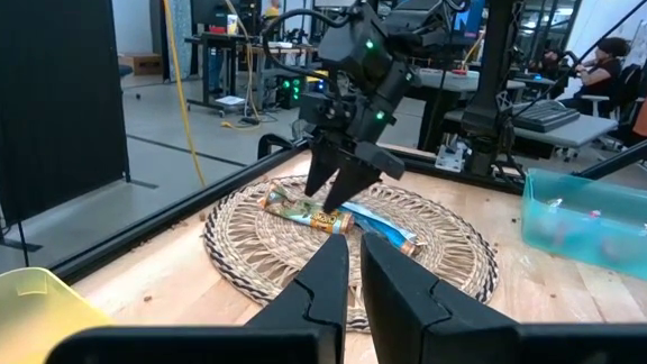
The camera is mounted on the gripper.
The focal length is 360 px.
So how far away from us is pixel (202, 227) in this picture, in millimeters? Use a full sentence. From where the picture was taken, pixel (202, 227) is about 470 millimeters away.
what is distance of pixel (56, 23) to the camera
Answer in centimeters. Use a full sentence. From the lens, pixel (56, 23) is about 189.9 centimeters away.
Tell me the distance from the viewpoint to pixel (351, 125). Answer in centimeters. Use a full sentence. Pixel (351, 125) is at a depth of 42.8 centimeters.
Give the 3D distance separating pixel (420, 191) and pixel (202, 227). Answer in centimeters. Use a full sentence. Pixel (202, 227) lies at a distance from pixel (420, 191) of about 38.5 centimeters.
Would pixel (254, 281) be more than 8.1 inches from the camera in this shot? yes
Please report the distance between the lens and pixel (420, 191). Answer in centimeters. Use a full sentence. The camera is separated from pixel (420, 191) by 66.0 centimeters.
